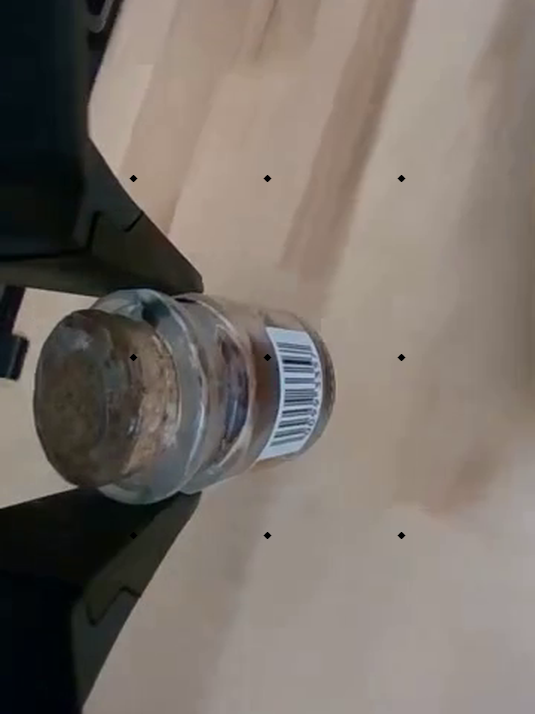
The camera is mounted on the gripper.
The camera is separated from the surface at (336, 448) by nineteen centimetres.
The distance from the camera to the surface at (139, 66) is twenty-seven centimetres.
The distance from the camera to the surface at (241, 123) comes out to twenty-three centimetres.
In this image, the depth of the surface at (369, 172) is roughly twenty centimetres.
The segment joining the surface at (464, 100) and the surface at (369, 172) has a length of five centimetres.
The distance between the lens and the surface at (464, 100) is nineteen centimetres.
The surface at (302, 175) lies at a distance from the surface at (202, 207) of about five centimetres.
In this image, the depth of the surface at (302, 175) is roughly twenty-two centimetres.
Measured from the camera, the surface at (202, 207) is twenty-four centimetres away.
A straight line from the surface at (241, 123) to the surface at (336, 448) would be sixteen centimetres long.
